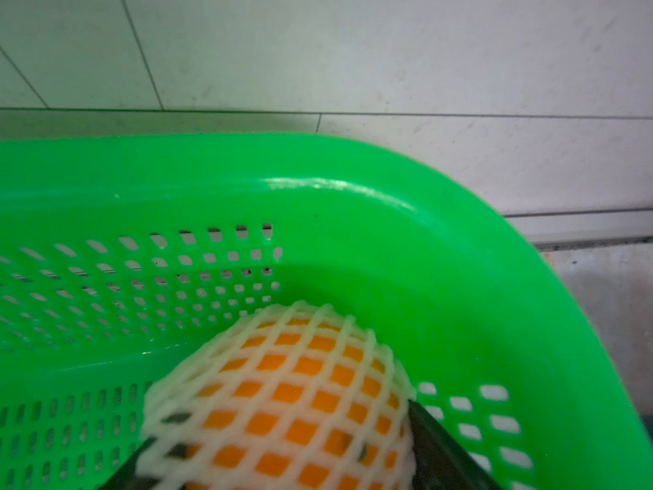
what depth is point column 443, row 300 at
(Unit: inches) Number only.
3.1
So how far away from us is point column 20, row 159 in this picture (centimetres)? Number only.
5.6
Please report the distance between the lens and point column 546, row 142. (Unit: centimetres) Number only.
15.2
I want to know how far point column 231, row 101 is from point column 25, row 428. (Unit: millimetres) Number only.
153
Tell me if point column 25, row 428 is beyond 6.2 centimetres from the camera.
Yes
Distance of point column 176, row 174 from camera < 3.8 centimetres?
No
